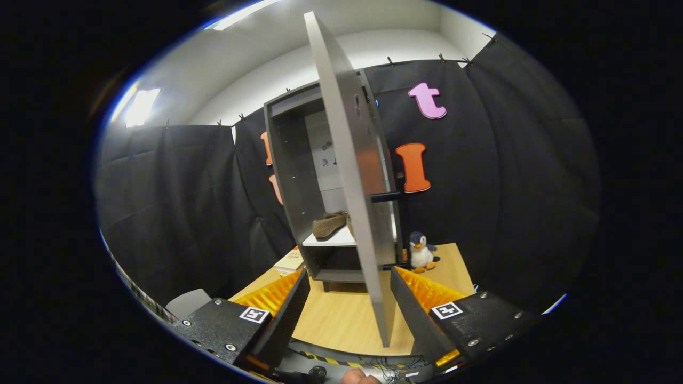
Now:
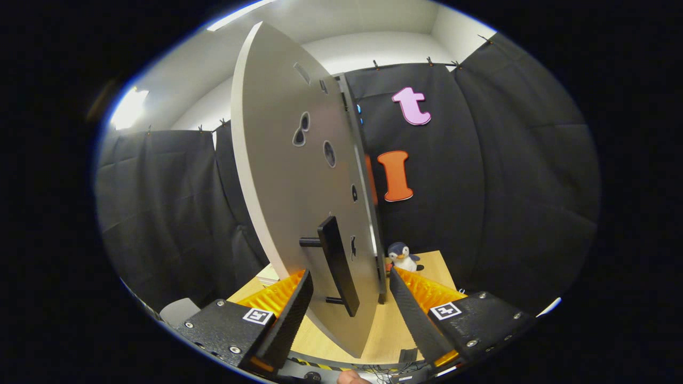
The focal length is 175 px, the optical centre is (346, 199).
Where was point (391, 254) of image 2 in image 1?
[410, 243]
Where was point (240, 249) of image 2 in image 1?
[258, 240]
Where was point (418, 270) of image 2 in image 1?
[434, 261]
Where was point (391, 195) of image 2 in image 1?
[410, 186]
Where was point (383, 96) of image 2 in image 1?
[400, 91]
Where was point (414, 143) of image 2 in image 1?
[431, 136]
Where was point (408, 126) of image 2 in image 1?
[425, 120]
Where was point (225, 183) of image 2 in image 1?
[245, 175]
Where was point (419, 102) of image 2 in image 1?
[434, 97]
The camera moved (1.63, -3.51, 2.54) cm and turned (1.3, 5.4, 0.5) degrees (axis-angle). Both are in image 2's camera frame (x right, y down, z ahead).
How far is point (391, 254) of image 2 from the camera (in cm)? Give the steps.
Same point in image 1: (410, 243)
Lens distortion: too large to triangulate
Estimated depth ≈ 70.2 cm
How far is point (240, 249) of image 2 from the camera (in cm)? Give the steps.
Same point in image 1: (258, 240)
Lens distortion: too large to triangulate
Estimated depth ≈ 106.7 cm
